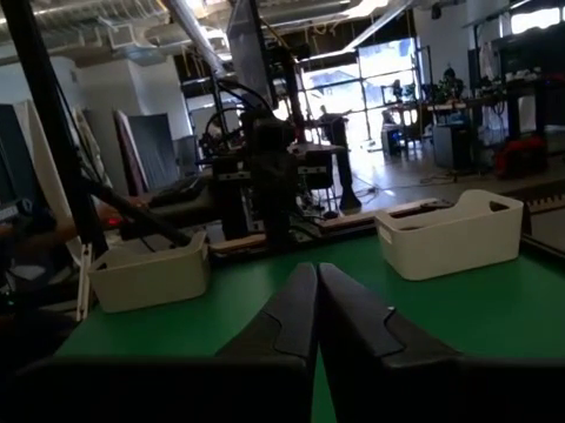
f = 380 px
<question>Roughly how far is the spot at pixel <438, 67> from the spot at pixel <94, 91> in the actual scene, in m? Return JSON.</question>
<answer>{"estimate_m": 4.453}</answer>
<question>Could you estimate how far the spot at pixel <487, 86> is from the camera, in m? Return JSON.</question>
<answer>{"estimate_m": 4.202}</answer>
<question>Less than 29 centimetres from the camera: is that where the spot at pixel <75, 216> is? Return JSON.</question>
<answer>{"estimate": false}</answer>
